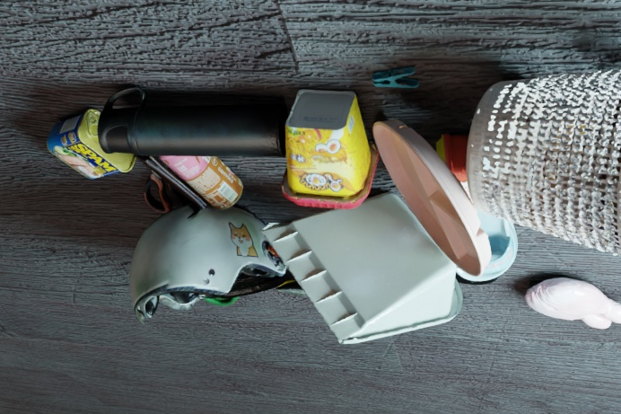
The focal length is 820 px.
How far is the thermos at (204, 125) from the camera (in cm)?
107.0
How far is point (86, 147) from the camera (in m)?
1.161
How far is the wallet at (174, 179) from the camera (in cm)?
118.1
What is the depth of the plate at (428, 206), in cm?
102.2
